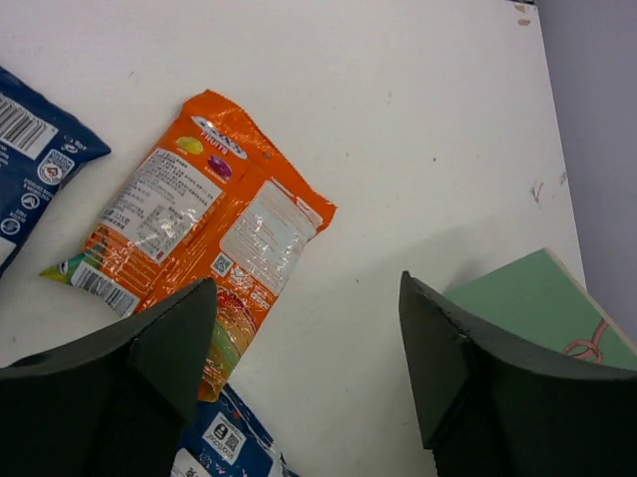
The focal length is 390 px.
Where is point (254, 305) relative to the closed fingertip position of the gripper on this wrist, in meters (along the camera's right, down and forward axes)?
(-0.038, 0.018, 0.108)

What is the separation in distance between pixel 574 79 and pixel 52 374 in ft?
2.34

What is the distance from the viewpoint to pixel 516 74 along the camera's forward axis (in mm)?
504

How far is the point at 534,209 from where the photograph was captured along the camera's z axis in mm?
511

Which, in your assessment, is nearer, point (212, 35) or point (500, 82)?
point (212, 35)

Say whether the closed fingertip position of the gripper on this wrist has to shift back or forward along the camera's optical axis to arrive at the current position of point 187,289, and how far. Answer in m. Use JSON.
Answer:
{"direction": "back", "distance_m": 0.022}

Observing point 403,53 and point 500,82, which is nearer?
point 403,53

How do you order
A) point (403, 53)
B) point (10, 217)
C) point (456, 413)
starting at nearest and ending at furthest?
point (456, 413) < point (10, 217) < point (403, 53)

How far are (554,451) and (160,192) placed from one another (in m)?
0.22

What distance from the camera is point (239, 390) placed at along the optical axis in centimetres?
27.5

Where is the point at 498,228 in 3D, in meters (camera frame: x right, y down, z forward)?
(0.207, -0.016, 0.462)

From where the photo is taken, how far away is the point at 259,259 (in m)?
0.26

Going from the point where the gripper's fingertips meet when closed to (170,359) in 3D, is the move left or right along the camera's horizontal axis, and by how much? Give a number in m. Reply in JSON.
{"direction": "left", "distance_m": 0.034}

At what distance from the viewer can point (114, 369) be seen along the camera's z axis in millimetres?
79

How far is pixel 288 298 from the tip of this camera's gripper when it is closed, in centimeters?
15.6

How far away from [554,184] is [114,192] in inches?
21.64

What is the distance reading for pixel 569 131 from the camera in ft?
1.95

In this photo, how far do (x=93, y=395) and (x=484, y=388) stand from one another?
7.2 cm

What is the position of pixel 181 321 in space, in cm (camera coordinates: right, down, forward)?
(-4.2, 2.4, 11.4)

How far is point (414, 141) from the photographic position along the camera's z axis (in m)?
0.39

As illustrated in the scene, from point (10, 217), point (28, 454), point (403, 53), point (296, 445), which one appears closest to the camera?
point (28, 454)

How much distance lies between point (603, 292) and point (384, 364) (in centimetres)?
47.1

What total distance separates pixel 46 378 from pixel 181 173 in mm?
186

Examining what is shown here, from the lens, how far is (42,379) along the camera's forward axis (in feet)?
0.20

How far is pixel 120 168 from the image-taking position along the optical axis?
242 mm

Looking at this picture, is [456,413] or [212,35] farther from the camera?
[212,35]

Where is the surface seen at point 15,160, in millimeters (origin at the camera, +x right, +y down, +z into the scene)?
(-150, -40, 186)
